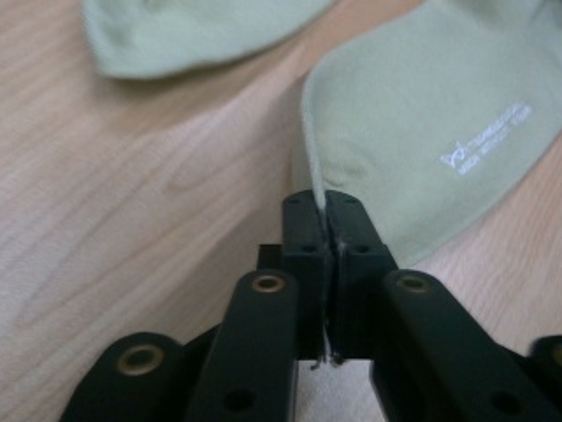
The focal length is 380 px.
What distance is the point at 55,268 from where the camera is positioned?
0.321ft

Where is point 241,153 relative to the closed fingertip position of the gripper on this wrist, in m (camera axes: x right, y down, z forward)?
(-0.023, -0.026, 0.007)

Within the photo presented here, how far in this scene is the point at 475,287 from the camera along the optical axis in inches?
4.76

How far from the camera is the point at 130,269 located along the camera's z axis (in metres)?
0.102

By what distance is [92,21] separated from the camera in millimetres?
123

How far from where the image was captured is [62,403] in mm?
89

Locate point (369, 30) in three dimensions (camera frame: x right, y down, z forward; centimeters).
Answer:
(3.3, -6.6, 14.0)

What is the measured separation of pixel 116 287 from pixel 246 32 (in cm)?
9.7

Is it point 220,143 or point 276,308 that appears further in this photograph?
point 220,143

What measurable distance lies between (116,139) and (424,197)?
0.093 meters

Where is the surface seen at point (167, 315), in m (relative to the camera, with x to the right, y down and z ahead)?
(-0.030, 0.027, 0.100)

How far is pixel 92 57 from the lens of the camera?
0.394ft

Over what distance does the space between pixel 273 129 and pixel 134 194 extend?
0.157ft

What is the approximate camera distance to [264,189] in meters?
0.118

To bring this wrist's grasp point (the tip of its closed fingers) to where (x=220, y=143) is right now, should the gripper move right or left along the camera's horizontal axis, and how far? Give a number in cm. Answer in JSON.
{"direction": "left", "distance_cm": 2.9}

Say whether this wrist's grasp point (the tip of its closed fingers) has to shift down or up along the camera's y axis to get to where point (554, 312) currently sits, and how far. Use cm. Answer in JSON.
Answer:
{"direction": "down", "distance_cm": 2.6}

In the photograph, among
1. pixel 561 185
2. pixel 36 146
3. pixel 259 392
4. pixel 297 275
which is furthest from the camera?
pixel 561 185

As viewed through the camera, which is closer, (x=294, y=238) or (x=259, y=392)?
(x=259, y=392)

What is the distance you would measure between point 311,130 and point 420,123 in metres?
0.043

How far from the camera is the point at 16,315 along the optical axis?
0.304 ft

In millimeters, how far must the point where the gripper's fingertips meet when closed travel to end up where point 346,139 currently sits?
31

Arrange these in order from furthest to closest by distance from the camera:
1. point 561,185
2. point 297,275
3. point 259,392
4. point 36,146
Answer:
point 561,185 → point 36,146 → point 297,275 → point 259,392

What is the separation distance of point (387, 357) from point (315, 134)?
0.065 metres

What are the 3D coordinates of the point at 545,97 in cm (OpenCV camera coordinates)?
(10.6, -4.6, 15.2)

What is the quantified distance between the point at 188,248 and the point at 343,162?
51mm

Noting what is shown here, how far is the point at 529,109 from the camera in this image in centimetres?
14.4

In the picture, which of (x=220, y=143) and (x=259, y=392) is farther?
(x=220, y=143)
